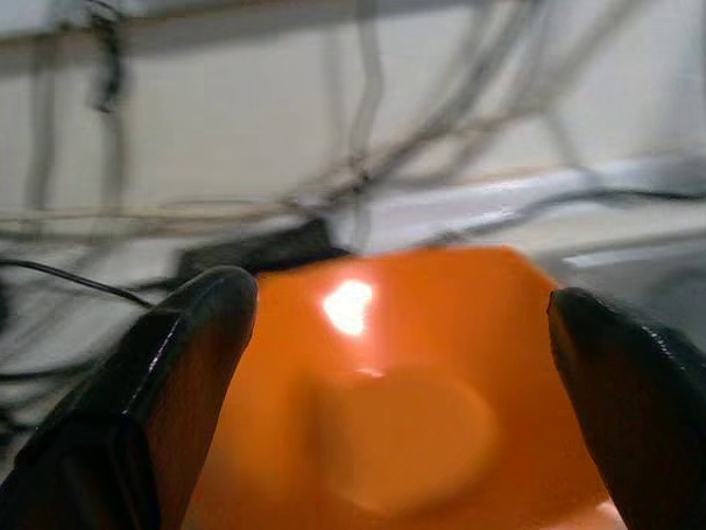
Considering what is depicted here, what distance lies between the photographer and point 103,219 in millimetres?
407

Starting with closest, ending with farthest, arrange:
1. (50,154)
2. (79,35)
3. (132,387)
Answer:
(132,387), (79,35), (50,154)

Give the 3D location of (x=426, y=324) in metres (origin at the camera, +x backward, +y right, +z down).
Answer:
(-0.296, 0.047, 0.038)

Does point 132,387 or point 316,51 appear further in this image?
point 316,51

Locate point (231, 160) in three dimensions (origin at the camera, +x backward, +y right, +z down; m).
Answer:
(-0.396, -0.104, -0.089)

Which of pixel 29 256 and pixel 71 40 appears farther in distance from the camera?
pixel 29 256

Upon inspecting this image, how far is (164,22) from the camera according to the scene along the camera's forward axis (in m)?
0.341

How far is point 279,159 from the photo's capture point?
0.398m

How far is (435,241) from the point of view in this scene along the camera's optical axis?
41.1 centimetres

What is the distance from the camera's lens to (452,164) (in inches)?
16.41

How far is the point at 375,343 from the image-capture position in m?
0.302

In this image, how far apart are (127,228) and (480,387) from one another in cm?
32.5

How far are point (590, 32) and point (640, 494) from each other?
0.394 metres

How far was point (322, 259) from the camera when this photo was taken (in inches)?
14.99

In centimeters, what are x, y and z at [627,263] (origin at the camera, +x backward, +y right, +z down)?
(-35.5, 21.1, -0.1)

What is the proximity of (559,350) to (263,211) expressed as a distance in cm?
33.3

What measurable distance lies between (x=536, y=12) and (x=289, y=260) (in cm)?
27.2

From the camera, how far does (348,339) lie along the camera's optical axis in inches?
11.76

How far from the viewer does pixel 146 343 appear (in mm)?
68

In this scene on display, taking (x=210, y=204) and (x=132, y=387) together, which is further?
(x=210, y=204)

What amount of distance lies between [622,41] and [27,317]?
1.788 ft

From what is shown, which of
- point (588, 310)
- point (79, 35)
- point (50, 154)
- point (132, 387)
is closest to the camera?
point (132, 387)

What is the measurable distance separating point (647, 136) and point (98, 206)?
1.621ft
